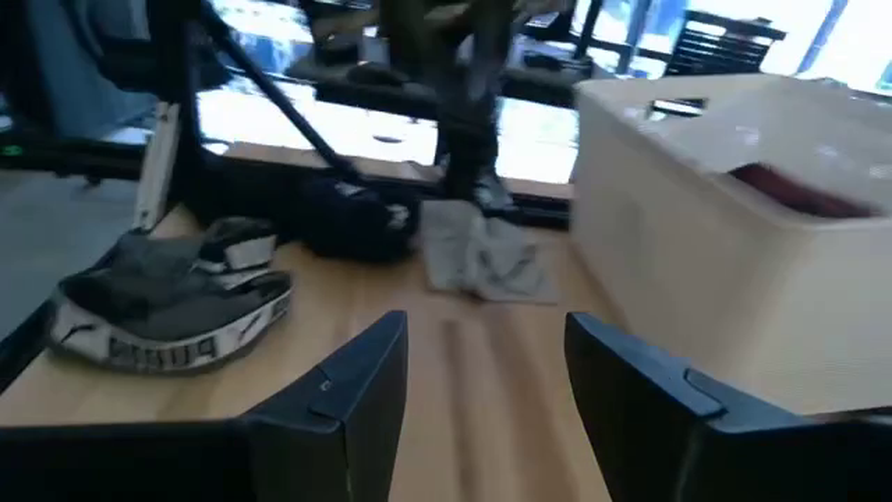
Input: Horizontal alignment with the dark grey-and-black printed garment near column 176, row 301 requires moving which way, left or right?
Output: left
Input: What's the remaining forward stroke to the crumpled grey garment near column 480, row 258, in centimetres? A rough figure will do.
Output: approximately 40 centimetres
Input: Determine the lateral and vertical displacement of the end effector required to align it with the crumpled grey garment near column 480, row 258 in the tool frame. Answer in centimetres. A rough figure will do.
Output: right by 2 centimetres, down by 14 centimetres
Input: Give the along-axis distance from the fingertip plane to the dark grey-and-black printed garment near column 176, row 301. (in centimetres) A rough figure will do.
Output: approximately 20 centimetres
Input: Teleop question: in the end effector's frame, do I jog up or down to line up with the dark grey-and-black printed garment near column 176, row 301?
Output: down
